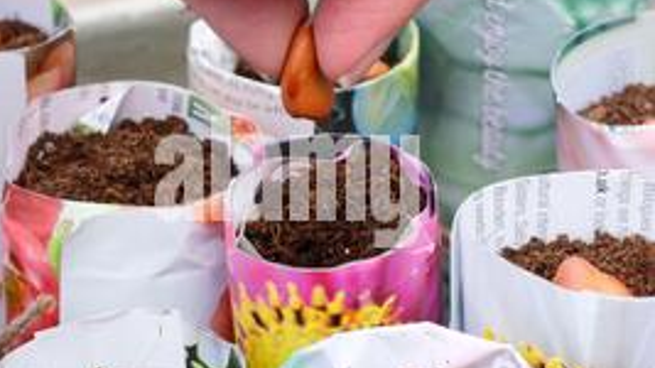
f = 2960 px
- So how long's the seed held between fingers? Answer in meters. Answer in JSON.
- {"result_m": 0.020}
